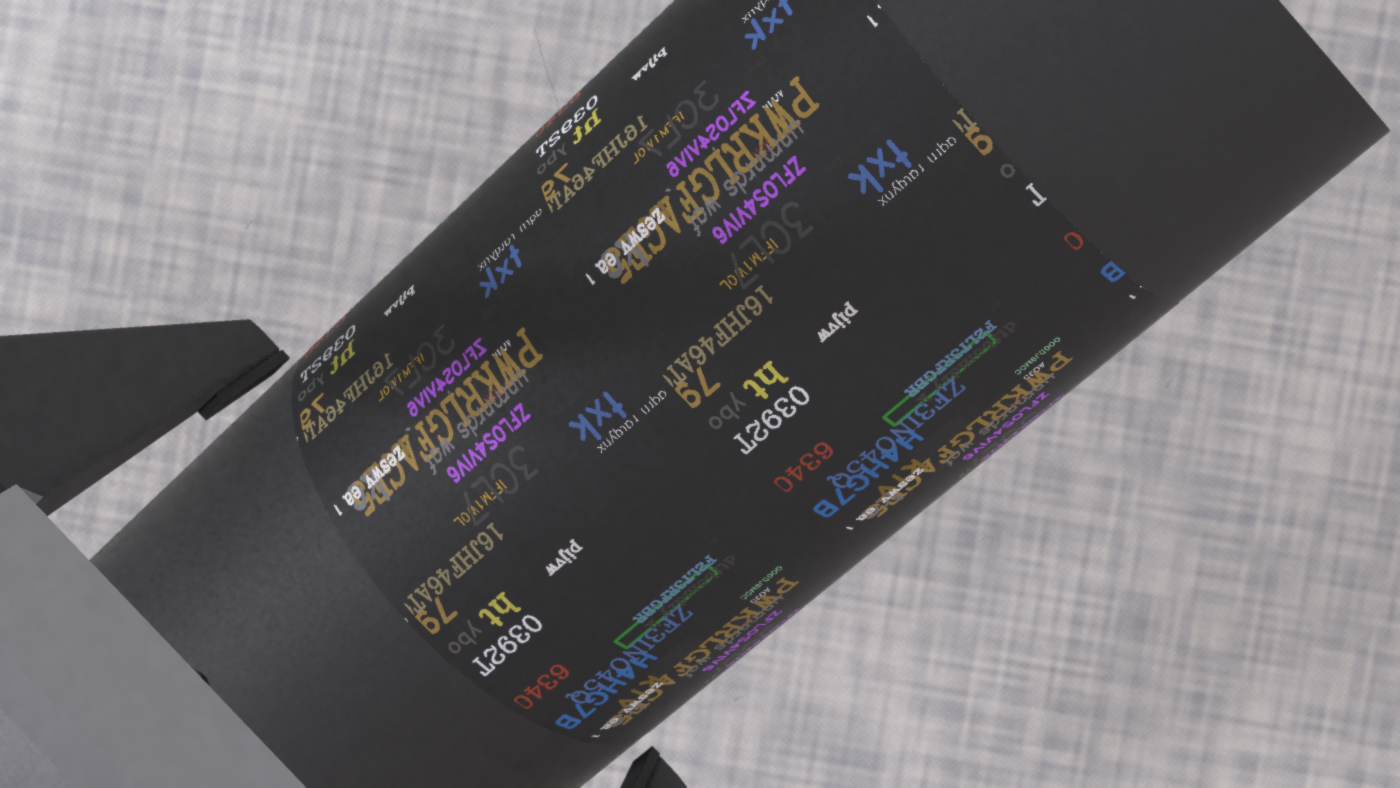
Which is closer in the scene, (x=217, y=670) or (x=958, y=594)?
(x=217, y=670)

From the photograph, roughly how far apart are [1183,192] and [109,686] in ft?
0.520

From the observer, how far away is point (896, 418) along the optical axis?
308mm

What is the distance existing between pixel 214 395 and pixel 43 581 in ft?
0.304

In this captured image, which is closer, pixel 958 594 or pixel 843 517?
pixel 843 517

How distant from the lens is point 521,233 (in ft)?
1.043

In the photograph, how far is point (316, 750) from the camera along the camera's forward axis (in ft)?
1.088

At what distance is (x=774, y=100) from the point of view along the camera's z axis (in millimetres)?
297

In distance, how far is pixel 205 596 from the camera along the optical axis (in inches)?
13.24

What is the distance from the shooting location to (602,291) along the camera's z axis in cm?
30.7

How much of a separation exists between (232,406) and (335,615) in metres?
0.224

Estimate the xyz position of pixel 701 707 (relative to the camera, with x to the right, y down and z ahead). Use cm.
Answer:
(0.0, 8.0, 54.0)

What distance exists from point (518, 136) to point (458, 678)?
0.238m

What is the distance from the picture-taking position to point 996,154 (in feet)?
0.945

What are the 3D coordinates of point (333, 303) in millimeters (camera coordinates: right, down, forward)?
(-94, -23, 537)

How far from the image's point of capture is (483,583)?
0.319 metres

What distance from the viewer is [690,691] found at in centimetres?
34.7

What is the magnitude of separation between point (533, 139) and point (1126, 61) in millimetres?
99

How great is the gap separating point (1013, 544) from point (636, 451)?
0.249 m

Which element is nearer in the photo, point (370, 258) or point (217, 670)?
point (217, 670)

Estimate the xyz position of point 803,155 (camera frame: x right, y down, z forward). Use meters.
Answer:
(0.014, -0.033, 0.295)
